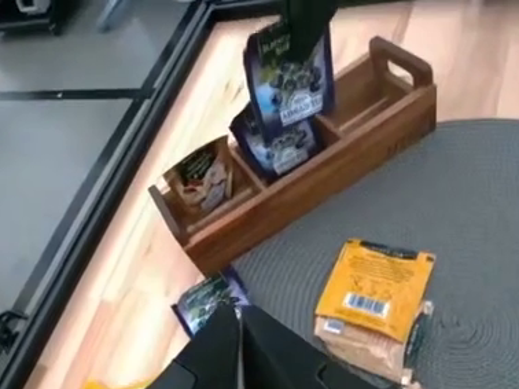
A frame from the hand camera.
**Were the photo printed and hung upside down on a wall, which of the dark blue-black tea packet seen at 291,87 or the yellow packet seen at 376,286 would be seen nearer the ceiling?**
the yellow packet

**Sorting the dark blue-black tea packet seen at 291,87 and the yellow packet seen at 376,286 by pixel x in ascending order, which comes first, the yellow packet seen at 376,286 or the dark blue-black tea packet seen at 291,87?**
the dark blue-black tea packet

